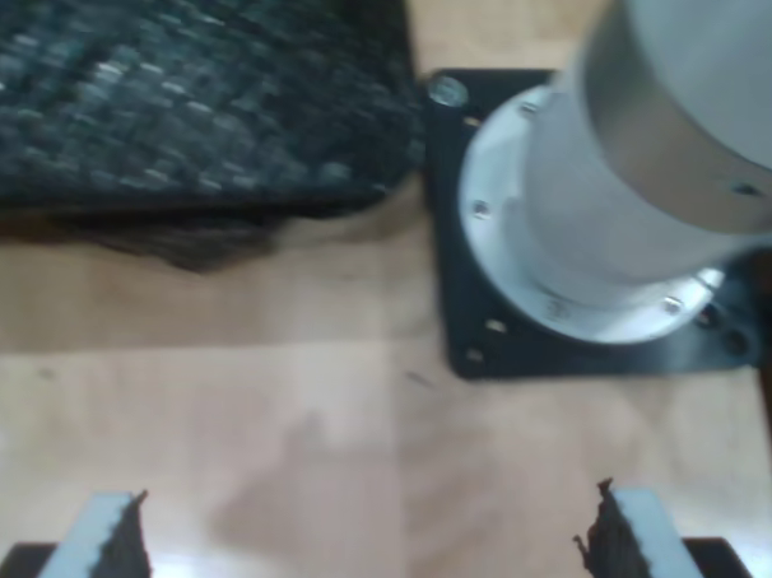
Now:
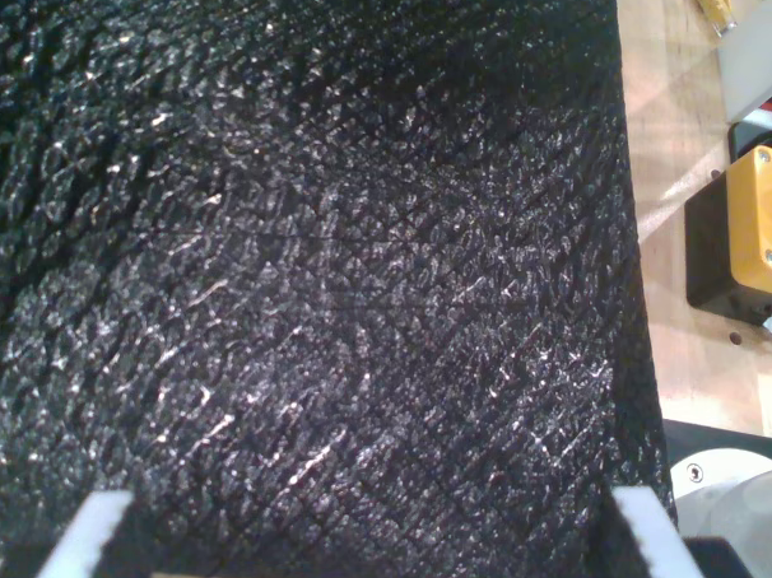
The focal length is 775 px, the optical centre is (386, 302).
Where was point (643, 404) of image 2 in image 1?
[387, 9]
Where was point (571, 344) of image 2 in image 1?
out of view
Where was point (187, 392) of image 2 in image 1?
out of view
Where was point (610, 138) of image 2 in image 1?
out of view
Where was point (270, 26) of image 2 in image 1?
out of view
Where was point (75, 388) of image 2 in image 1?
out of view
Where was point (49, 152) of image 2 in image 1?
out of view
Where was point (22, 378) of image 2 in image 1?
out of view
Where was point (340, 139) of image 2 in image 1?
out of view
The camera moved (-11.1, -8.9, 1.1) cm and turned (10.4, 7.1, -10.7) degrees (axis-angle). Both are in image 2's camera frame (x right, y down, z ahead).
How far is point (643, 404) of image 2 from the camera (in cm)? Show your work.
In image 1: (387, 9)
Lens distortion: small
Corrected for the turn = (387, 9) rotated by (-10.4, -7.1, 10.7) degrees = (332, 156)
Shift in x = 332 - 643 = -311 px
Pixels from centre = 332 - 386 = -54 px
Depth = (focal length × move right - pixels from centre × move ahead) / shift = (775 × (-11.1) - (-54) × 1.1) / (-311) = (-8602.5 - (-59.4)) / (-311) = -8543.1 / (-311) = 27.5 cm
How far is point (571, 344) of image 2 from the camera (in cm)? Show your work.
In image 1: out of view, so can't triangulate
Depth by eye ≈ 27.2 cm
